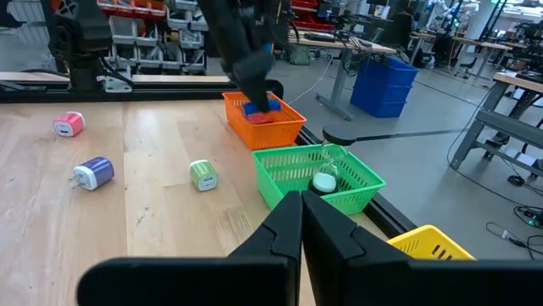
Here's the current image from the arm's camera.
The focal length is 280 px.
Question: At what distance from the camera does the surface at (529, 229) appear? Use centimetres. Answer in a sentence.
Answer: The estimated depth of the surface at (529, 229) from the camera is 167 cm.

Question: Order the surface at (480, 48) and the surface at (394, 182) by distance to the camera: which is closest? Answer in a sentence.
Answer: Of the surface at (394, 182) and the surface at (480, 48), the one nearer the lens is the surface at (394, 182).

Question: what's the real distance the surface at (394, 182) to the surface at (529, 229)
Use centimetres. Answer in a sentence.
Answer: The actual distance between the surface at (394, 182) and the surface at (529, 229) is close to 80 cm.

Question: In this image, which is closer: the surface at (335, 255) or the surface at (414, 155)? Answer in a sentence.
Answer: Of the surface at (335, 255) and the surface at (414, 155), nearest the camera position is the surface at (335, 255).

